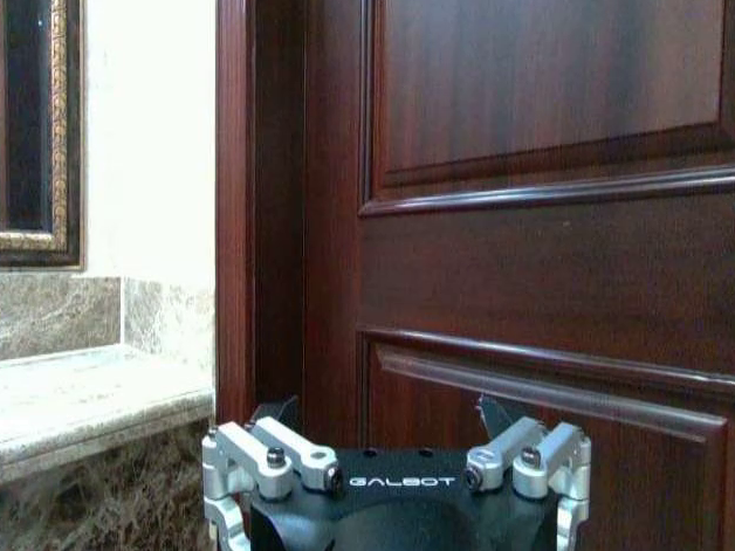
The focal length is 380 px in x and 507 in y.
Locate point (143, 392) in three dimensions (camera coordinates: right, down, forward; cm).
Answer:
(-32.9, 12.9, 55.6)

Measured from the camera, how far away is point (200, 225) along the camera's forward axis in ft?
2.158

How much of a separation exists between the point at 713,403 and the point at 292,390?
0.521 metres

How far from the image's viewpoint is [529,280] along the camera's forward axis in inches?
16.91

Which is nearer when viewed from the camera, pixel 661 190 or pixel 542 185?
pixel 661 190

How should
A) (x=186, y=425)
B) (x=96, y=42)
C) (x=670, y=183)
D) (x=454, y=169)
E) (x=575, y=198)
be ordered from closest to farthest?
(x=670, y=183) < (x=575, y=198) < (x=454, y=169) < (x=186, y=425) < (x=96, y=42)

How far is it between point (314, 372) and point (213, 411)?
161 millimetres

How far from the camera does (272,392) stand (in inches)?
23.30

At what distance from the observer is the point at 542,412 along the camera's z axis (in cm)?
42.1

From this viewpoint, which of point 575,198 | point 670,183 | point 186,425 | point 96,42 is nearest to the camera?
point 670,183

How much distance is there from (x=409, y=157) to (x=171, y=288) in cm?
46.0

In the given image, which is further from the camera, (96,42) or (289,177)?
(96,42)

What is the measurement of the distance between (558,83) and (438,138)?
144 millimetres

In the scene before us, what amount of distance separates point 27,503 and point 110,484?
0.083 metres

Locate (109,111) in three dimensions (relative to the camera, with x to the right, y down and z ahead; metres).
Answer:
(-0.540, -0.257, 0.796)

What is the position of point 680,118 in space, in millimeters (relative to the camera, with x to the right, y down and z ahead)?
(289, -109, 350)

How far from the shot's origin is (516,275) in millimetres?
437

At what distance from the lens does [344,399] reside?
587mm

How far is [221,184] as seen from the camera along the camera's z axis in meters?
0.572

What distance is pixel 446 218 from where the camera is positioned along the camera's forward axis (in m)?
0.488

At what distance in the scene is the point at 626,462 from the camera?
375mm

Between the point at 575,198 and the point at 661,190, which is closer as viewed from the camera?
the point at 661,190

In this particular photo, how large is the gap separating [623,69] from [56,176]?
89.5cm
